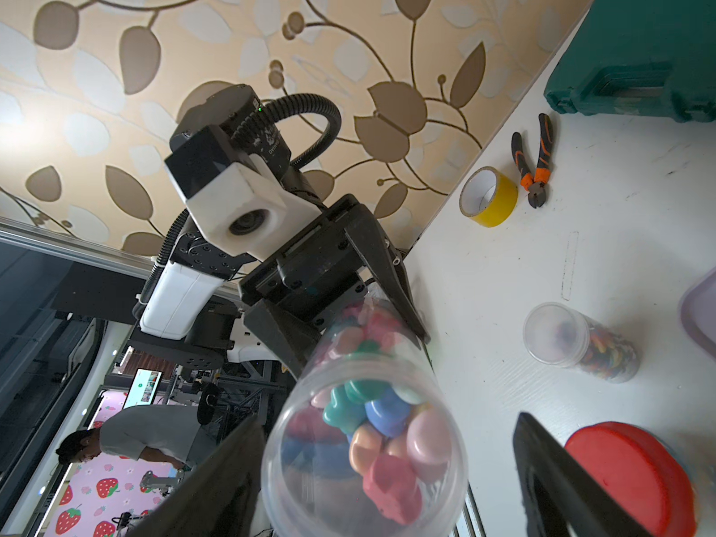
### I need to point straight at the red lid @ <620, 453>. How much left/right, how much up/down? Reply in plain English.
16.1 cm to the right and 11.2 cm down, then it's aligned.

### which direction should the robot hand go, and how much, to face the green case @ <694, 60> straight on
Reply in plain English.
It needs 31.2 cm to the right and 12.3 cm up.

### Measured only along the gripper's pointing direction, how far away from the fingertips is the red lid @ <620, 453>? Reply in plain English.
I'd say 6.8 cm.

